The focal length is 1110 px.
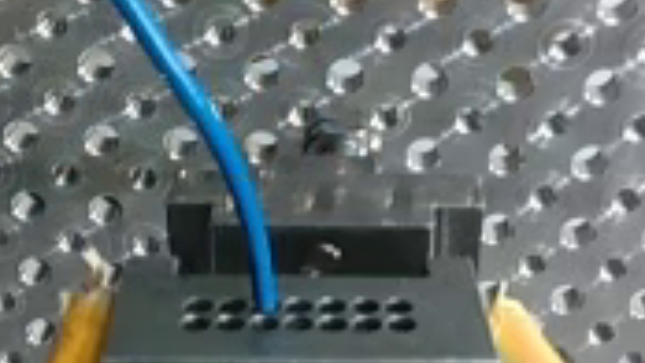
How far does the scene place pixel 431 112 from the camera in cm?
27.1

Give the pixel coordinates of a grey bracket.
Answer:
(320, 212)

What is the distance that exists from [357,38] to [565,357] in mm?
109

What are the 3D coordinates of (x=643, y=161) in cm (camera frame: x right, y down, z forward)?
(7.8, -0.5, 27.5)

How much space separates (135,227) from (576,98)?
0.116 m

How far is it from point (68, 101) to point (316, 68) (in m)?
0.063

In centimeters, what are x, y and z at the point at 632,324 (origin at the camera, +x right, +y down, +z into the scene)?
(8.2, 3.8, 29.8)

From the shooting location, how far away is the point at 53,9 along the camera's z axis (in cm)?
26.1

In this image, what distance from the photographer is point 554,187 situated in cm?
28.0

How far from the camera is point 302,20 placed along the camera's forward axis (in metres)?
0.261

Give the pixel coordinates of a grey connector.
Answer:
(302, 331)

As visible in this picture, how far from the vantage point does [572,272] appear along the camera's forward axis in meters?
0.291

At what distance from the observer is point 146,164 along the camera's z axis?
11.06 inches

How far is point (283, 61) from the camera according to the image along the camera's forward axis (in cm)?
26.6

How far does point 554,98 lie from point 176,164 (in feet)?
0.310

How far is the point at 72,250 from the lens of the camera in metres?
0.295
